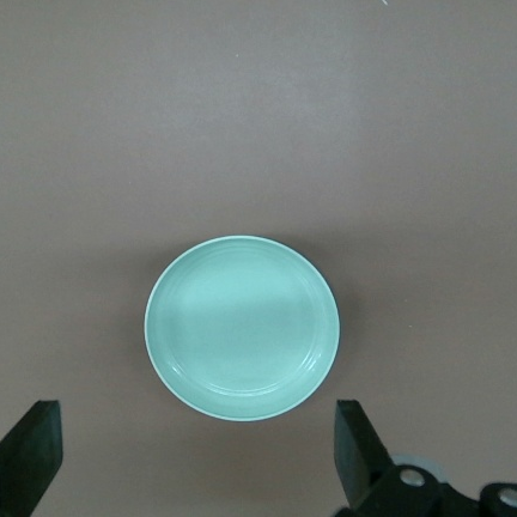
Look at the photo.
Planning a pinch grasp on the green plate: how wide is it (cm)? 19.6 centimeters
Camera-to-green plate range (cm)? 48.9 centimeters
